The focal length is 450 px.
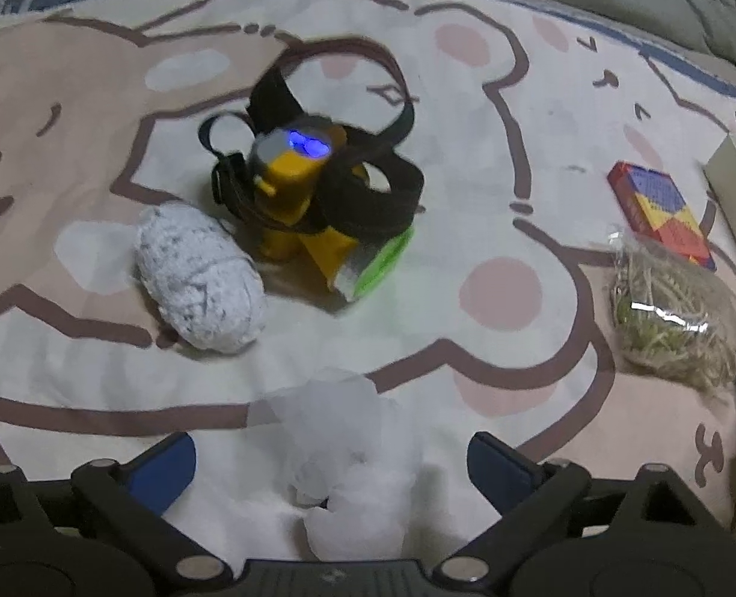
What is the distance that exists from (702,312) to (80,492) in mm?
285

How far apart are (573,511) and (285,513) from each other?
0.114m

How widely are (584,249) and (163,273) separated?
229 millimetres

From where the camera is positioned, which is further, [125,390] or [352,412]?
[125,390]

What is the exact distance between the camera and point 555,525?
73 mm

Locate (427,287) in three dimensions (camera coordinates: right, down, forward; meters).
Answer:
(0.030, -0.006, 0.222)

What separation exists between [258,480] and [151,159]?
0.199 meters

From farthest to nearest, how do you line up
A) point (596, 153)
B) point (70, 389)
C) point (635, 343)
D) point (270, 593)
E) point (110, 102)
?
1. point (596, 153)
2. point (110, 102)
3. point (635, 343)
4. point (70, 389)
5. point (270, 593)

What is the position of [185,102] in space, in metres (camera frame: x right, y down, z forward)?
(-0.121, -0.137, 0.268)

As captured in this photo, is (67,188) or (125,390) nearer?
(125,390)

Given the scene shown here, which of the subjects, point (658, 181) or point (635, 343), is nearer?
point (635, 343)

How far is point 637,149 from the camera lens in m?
0.311

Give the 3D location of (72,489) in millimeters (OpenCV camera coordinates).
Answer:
(-65, 41, 77)

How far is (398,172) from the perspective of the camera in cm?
19.2

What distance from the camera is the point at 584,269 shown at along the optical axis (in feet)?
0.787

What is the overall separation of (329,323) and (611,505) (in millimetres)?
149

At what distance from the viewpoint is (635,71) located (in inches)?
13.66

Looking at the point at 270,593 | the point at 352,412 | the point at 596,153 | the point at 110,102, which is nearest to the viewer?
the point at 270,593

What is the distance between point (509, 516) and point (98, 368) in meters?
0.178

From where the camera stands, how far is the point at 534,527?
7.0cm

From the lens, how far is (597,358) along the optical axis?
8.35 inches

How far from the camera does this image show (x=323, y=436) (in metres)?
0.131

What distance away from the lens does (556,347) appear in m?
0.212
